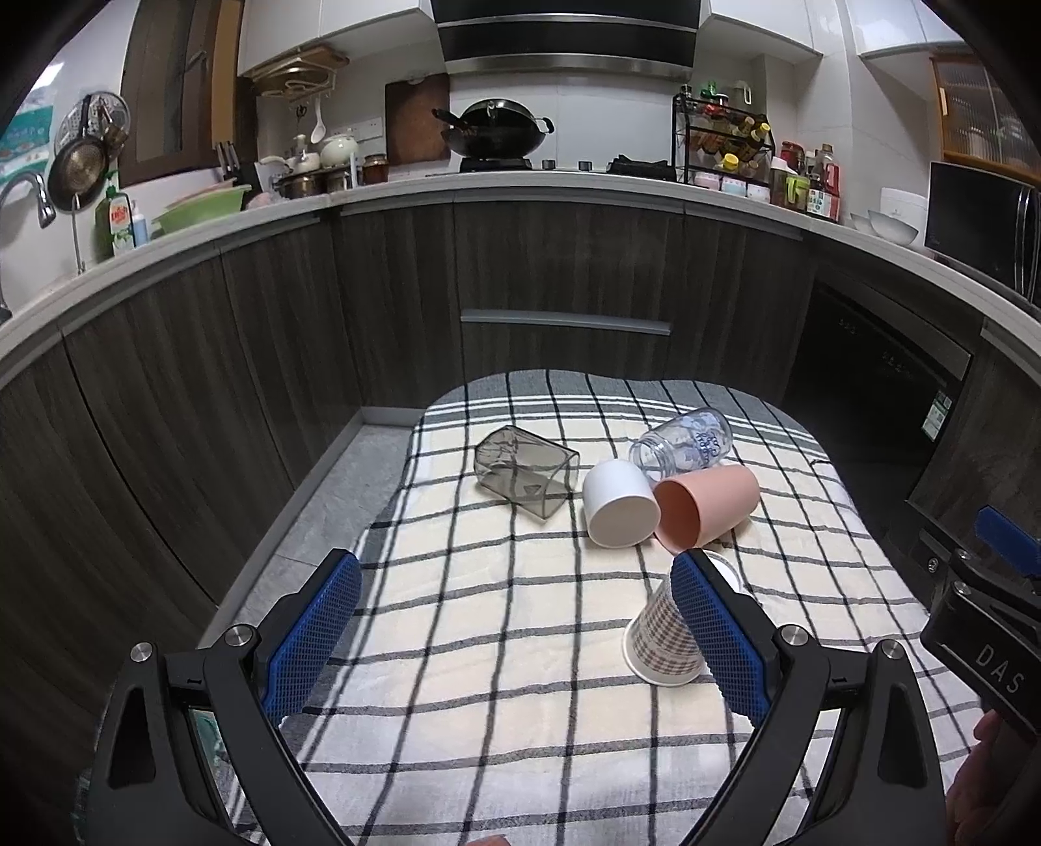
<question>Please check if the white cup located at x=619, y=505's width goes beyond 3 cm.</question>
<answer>yes</answer>
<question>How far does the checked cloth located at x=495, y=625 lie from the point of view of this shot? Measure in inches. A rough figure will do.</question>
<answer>12 in</answer>
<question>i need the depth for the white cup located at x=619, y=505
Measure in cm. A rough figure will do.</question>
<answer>34 cm</answer>
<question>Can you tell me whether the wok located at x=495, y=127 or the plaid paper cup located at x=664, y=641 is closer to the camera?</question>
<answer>the plaid paper cup</answer>
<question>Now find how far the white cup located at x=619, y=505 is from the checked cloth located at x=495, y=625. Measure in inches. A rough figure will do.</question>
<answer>6 in</answer>
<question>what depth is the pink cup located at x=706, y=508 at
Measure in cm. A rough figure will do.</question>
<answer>32 cm</answer>
